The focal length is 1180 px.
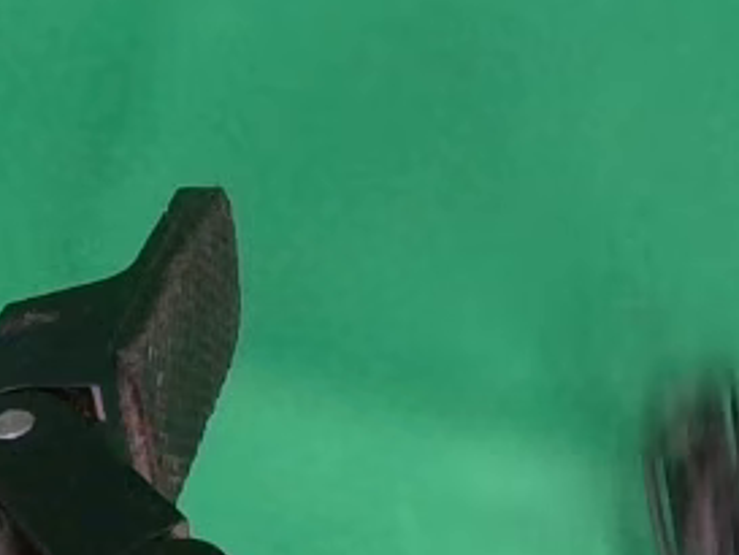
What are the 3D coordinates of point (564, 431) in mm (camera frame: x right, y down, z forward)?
(51, 39, 304)

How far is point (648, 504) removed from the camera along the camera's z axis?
1.005 ft

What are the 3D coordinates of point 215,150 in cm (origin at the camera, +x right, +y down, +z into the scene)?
(-3.6, -3.1, 28.8)

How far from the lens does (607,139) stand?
0.292m

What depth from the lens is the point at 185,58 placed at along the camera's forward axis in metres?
0.285

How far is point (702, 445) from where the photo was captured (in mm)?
305

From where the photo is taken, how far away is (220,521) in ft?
1.007

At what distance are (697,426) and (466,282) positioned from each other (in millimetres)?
72

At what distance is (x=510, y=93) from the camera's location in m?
0.289

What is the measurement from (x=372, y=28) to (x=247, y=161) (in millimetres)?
44

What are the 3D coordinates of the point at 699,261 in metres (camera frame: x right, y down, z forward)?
(0.086, -0.004, 0.299)

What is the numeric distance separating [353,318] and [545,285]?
0.049 metres

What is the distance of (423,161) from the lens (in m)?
0.292

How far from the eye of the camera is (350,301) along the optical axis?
0.298 metres

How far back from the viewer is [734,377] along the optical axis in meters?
0.303

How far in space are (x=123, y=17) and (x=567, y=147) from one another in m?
0.111
